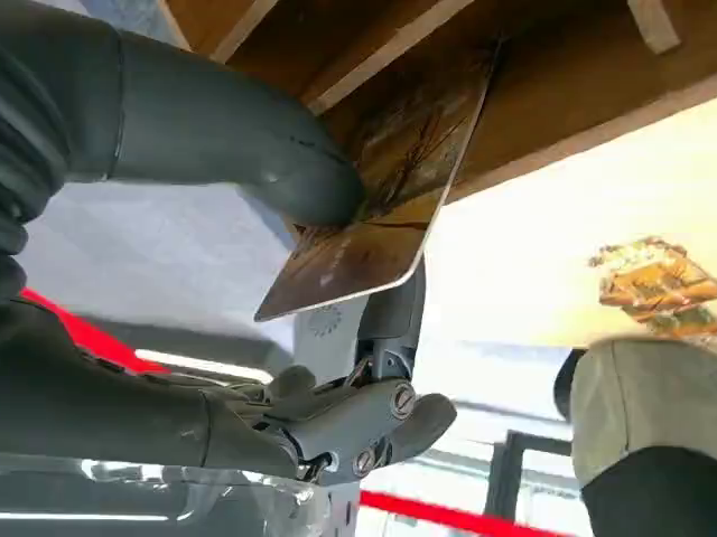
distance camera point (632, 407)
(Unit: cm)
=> Roughly 39.9 cm.
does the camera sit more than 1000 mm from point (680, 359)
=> No.
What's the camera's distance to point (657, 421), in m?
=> Roughly 0.382 m.
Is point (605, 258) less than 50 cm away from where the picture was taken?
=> Yes.
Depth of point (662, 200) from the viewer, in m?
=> Roughly 0.297 m.
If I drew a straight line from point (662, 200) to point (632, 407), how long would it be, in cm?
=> Roughly 19.2 cm.
